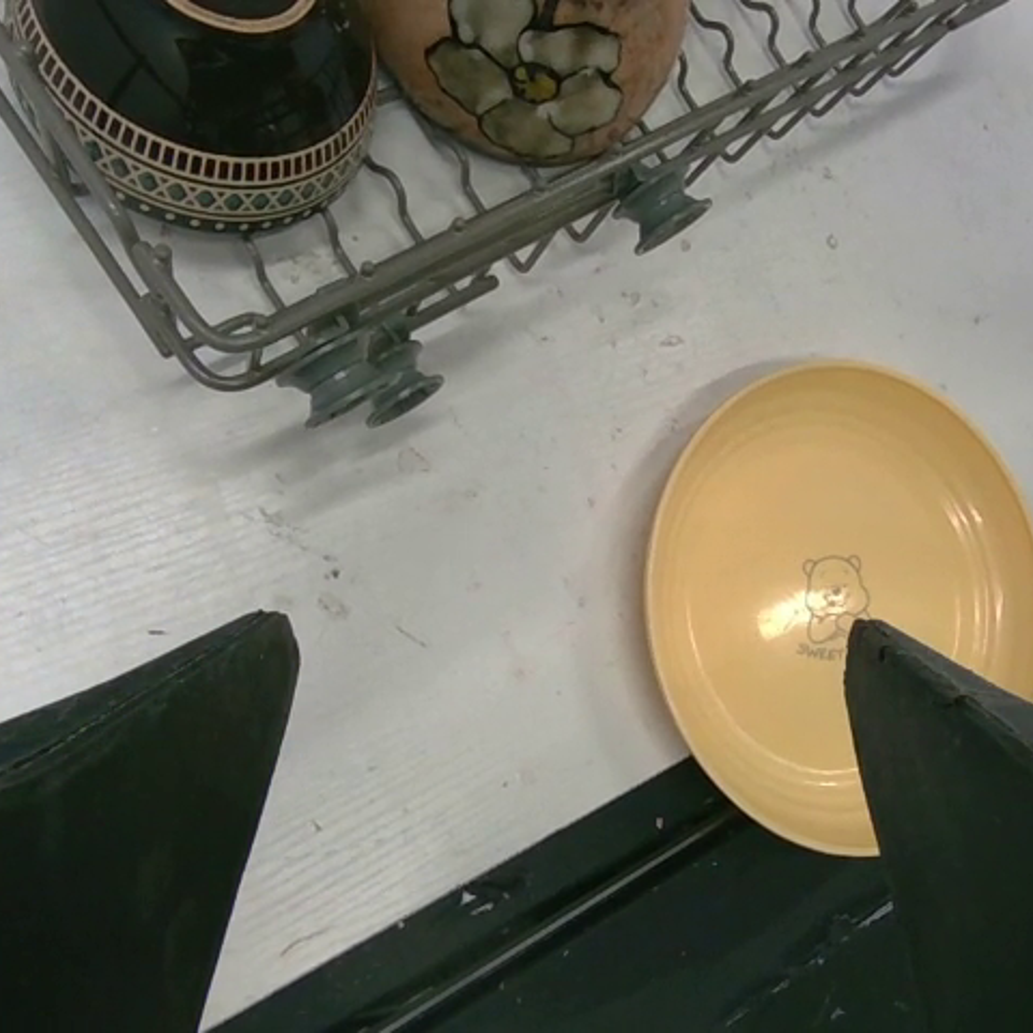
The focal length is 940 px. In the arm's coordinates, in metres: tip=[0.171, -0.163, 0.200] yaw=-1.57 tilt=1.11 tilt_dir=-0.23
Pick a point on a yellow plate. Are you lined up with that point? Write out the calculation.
Yellow plate: pixel (842, 515)
Going straight down, the gripper lands at: (365, 663)
Offset right in the image ≈ 0.200 m
Offset up in the image ≈ 0.067 m
Image right, in the arm's axes = (cos(yaw), sin(yaw)) = (cos(-1.57), sin(-1.57)) = (0.001, -1.000)
Image up, in the arm's axes = (-sin(yaw), cos(yaw)) = (1.000, 0.001)
Move = offset right * image right + offset up * image up = 0.200 * (0.001, -1.000) + 0.067 * (1.000, 0.001) = (0.067, -0.200) m
Goal = tip + move = (0.171, -0.163) + (0.067, -0.200) = (0.238, -0.363) m
Distance to move = sqrt(0.067^2 + (-0.200)^2) = 0.211 m
Lined up (within 0.02 m)? 0.211 >= 0.02, so no
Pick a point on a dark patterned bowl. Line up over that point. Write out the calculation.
Dark patterned bowl: pixel (214, 91)
Going straight down, the gripper lands at: (365, 663)
Offset right in the image ≈ -0.062 m
Offset up in the image ≈ 0.158 m
Image right, in the arm's axes = (cos(yaw), sin(yaw)) = (cos(-1.57), sin(-1.57)) = (0.001, -1.000)
Image up, in the arm's axes = (-sin(yaw), cos(yaw)) = (1.000, 0.001)
Move = offset right * image right + offset up * image up = -0.062 * (0.001, -1.000) + 0.158 * (1.000, 0.001) = (0.158, 0.062) m
Goal = tip + move = (0.171, -0.163) + (0.158, 0.062) = (0.329, -0.101) m
Distance to move = sqrt(0.158^2 + 0.062^2) = 0.170 m
Lined up to begin with (within 0.02 m)? 0.170 >= 0.02, so no
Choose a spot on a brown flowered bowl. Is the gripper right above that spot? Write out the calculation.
Brown flowered bowl: pixel (532, 74)
Going straight down, the gripper lands at: (365, 663)
Offset right in the image ≈ 0.038 m
Offset up in the image ≈ 0.200 m
Image right, in the arm's axes = (cos(yaw), sin(yaw)) = (cos(-1.57), sin(-1.57)) = (0.001, -1.000)
Image up, in the arm's axes = (-sin(yaw), cos(yaw)) = (1.000, 0.001)
Move = offset right * image right + offset up * image up = 0.038 * (0.001, -1.000) + 0.200 * (1.000, 0.001) = (0.200, -0.038) m
Goal = tip + move = (0.171, -0.163) + (0.200, -0.038) = (0.371, -0.201) m
Distance to move = sqrt(0.200^2 + (-0.038)^2) = 0.204 m
Lined up (within 0.02 m)? 0.204 >= 0.02, so no
